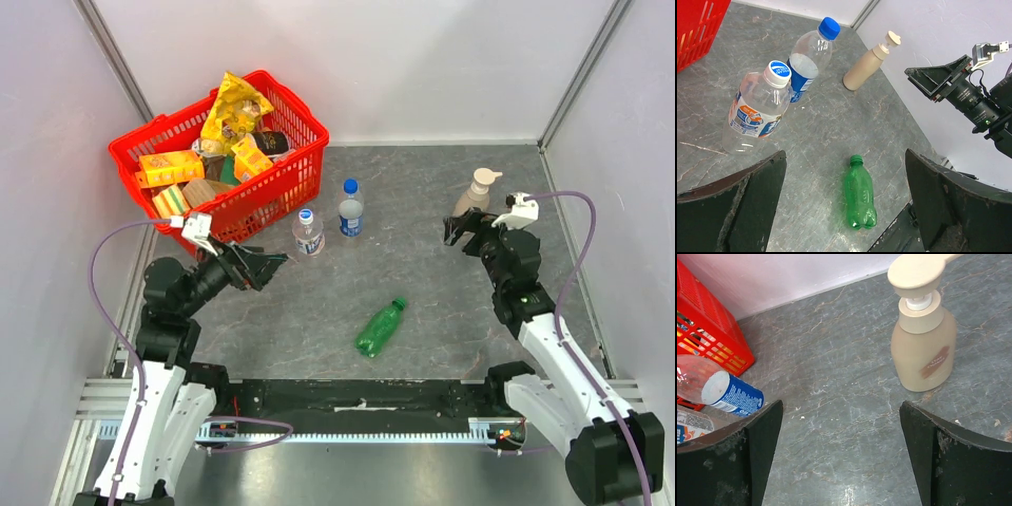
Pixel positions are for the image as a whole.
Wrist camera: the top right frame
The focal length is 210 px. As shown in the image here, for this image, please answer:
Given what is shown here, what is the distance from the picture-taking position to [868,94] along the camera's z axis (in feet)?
2.409

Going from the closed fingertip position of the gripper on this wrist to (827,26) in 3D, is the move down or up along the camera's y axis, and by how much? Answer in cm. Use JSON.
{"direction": "up", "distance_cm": 16.6}

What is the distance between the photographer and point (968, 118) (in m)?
0.449

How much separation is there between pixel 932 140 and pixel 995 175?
251 mm

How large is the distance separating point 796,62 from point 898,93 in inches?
25.19

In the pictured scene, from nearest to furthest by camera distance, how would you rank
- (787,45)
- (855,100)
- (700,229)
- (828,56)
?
(700,229) < (828,56) < (787,45) < (855,100)

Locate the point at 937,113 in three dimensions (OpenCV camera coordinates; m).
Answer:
(0.360, -0.052, 0.820)

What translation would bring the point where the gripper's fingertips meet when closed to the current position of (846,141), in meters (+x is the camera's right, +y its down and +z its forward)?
(0.000, 0.018, 0.398)

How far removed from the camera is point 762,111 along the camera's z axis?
0.866 ft

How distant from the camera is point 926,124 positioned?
85.7 cm

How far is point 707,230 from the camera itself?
0.213 feet

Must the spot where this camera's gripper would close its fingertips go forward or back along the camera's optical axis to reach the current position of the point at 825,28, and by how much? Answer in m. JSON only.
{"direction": "forward", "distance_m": 0.153}

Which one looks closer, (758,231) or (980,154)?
(758,231)

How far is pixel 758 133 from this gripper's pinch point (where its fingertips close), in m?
0.206

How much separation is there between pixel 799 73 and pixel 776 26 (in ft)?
1.147

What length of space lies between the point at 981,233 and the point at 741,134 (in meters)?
0.315

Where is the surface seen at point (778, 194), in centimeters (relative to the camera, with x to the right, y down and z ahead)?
(-4.5, 4.5, 13.4)

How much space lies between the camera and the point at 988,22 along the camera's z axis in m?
0.662

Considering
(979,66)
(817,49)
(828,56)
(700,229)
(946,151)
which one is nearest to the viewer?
(700,229)

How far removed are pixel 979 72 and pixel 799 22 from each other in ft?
2.106

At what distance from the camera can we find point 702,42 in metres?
0.352

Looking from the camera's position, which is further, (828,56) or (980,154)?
(980,154)

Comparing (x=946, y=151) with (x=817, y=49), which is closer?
(x=817, y=49)

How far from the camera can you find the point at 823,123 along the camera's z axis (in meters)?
0.527

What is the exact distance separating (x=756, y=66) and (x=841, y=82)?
0.877 feet

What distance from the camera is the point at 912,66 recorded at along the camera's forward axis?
33.22 inches

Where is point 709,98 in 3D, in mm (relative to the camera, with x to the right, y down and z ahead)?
(-259, -52, 380)
